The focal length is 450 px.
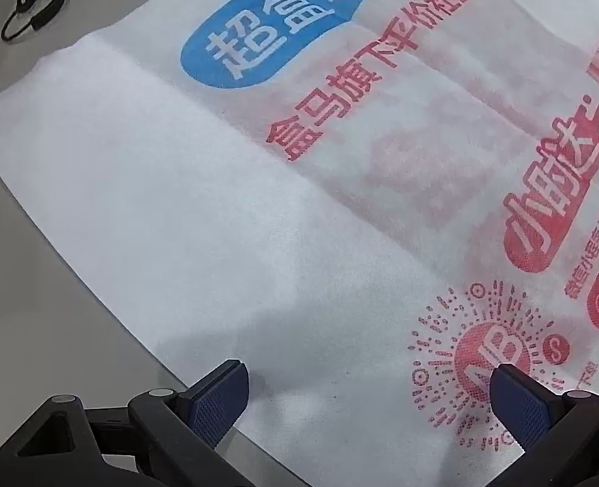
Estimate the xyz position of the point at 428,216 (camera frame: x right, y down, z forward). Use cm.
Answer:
(5.1, -1.1, 17.5)

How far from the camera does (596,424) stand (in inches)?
2.83

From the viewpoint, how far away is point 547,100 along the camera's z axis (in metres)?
0.205

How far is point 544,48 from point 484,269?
0.156 meters

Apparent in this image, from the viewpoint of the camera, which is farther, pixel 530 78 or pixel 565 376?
pixel 530 78

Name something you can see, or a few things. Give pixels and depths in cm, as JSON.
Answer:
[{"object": "shopping bag", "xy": [275, 171], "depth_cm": 18.2}]

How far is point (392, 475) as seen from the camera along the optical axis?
0.464ft

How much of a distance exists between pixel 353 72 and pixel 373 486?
0.583 ft

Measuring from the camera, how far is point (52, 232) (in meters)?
0.174

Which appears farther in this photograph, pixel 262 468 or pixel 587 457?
pixel 262 468

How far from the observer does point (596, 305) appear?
0.535 ft

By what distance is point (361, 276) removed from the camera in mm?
166

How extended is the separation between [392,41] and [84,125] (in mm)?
158

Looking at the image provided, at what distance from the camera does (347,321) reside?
0.160 m

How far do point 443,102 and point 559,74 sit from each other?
87 millimetres

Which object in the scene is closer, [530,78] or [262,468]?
[262,468]

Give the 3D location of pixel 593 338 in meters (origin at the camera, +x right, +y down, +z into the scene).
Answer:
(0.123, 0.040, 0.158)

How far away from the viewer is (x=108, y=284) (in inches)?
6.53
